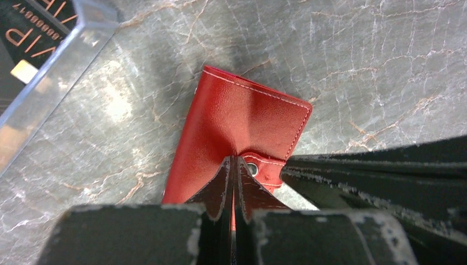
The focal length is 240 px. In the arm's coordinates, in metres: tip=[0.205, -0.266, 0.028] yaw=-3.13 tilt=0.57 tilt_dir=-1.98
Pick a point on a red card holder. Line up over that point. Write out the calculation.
Red card holder: at (247, 120)
Going straight down, the gripper lands at: (226, 149)
Error right in the picture ≈ 0.010 m
Error up in the picture ≈ 0.026 m
Picture right, in the arm's axes = (cos(yaw), sin(yaw)) = (cos(-3.13), sin(-3.13)) = (-1.000, -0.012)
Picture up, in the arm's axes = (-sin(yaw), cos(yaw)) = (0.012, -1.000)
Move = error right × picture right + error up × picture up = 0.010 × (-1.000, -0.012) + 0.026 × (0.012, -1.000) = (-0.010, -0.026) m
Goal = tip + move = (0.205, -0.266) + (-0.010, -0.026) = (0.195, -0.292) m
Distance to move = √((-0.010)² + (-0.026)²) = 0.028 m
Lined up before moving (within 0.02 m)? 0.028 ≥ 0.02, so no
